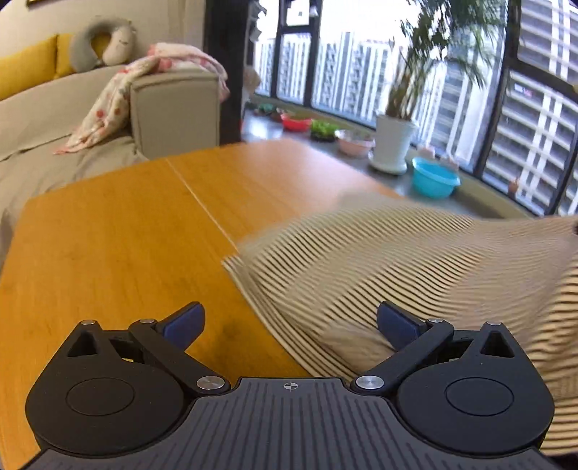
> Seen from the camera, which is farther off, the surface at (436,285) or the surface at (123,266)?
The surface at (123,266).
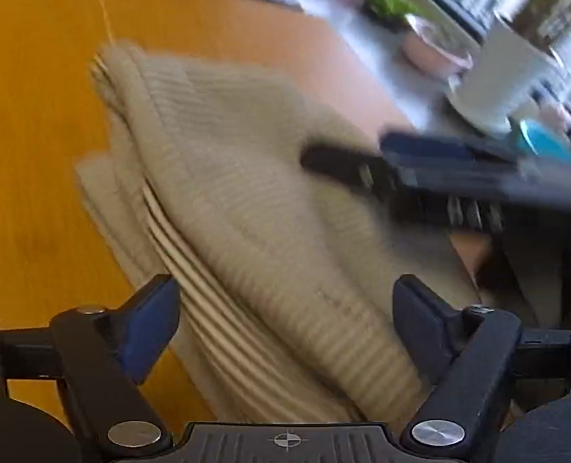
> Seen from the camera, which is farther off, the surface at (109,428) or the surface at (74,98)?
The surface at (74,98).
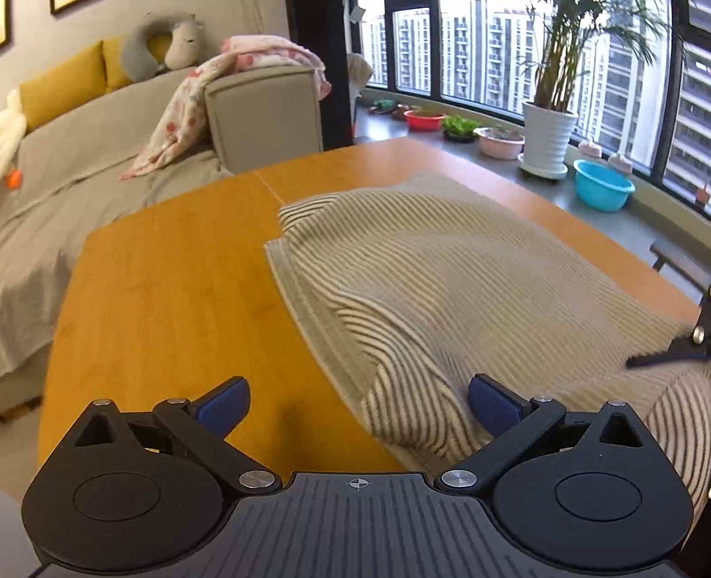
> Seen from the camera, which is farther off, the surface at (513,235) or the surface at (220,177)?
The surface at (220,177).
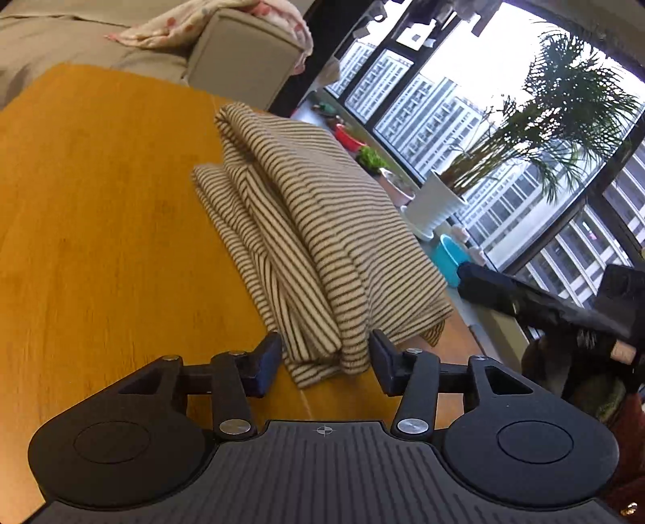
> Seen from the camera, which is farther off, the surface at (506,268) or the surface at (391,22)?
The surface at (391,22).
